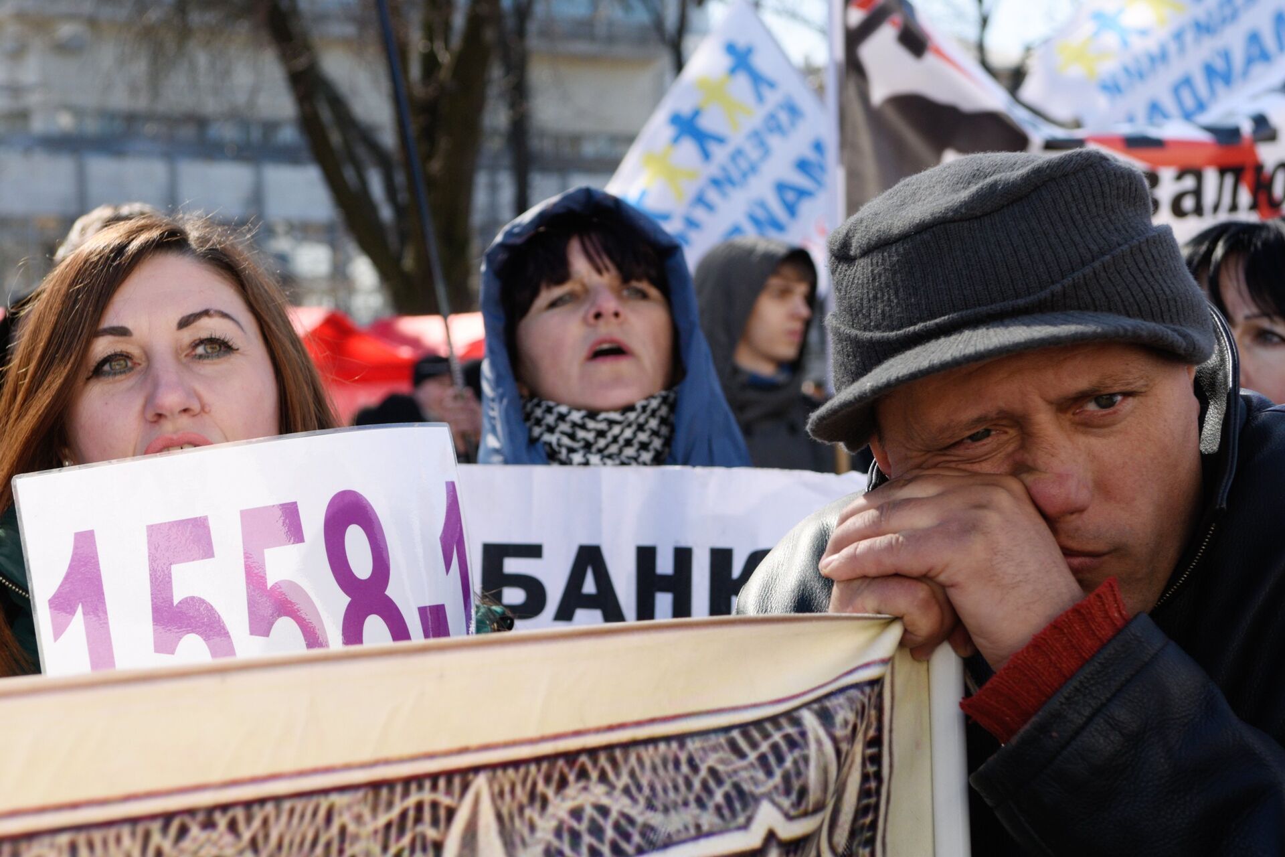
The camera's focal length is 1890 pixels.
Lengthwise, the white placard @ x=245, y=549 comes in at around twenty-seven centimetres.
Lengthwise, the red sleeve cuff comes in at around eleven centimetres.
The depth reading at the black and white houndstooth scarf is one hundred ninety-four centimetres.
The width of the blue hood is twenty-seven centimetres.
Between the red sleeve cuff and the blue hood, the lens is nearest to the red sleeve cuff.
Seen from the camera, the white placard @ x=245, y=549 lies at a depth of one hundred seventeen centimetres.
